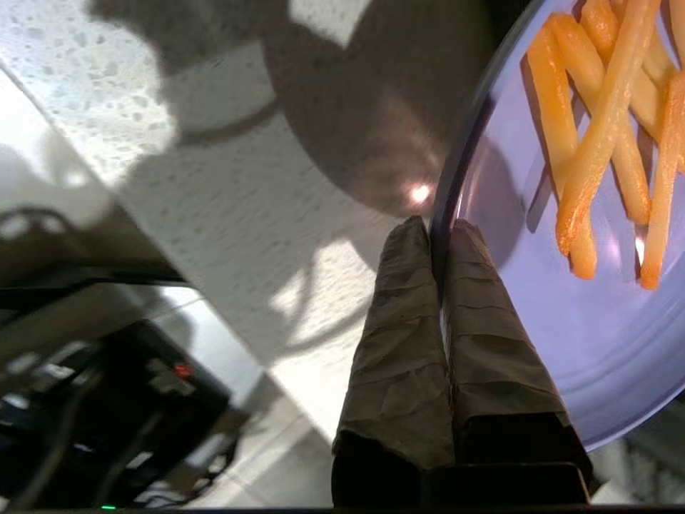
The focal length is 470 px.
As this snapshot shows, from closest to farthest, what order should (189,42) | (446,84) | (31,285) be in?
(189,42), (446,84), (31,285)

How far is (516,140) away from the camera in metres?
0.13

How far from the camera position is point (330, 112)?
0.702 ft

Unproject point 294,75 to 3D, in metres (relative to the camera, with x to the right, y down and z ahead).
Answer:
(-0.020, -0.077, 0.201)

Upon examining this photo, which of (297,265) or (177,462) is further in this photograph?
(177,462)

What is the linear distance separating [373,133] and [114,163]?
114 millimetres

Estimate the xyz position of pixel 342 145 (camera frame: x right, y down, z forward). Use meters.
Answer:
(0.000, -0.053, 0.223)

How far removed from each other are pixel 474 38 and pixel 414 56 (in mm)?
40

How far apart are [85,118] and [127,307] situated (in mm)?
775

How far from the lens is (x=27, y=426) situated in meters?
0.83

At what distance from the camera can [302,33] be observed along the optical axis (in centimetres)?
19.7

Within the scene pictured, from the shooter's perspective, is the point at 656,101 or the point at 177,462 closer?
the point at 656,101

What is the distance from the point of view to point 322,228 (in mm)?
232

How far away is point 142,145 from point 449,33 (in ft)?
0.51

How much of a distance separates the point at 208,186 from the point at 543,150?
13.1 cm

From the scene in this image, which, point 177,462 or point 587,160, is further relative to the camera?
point 177,462

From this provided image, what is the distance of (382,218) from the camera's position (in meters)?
0.25

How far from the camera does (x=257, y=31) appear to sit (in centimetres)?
18.8

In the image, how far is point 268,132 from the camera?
20.4cm

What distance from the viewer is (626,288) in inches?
7.32

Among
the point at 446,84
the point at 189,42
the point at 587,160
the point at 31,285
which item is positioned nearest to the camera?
the point at 587,160

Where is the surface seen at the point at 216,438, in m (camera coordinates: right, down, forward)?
(-0.270, 0.394, 1.028)

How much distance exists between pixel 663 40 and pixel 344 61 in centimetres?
12.4
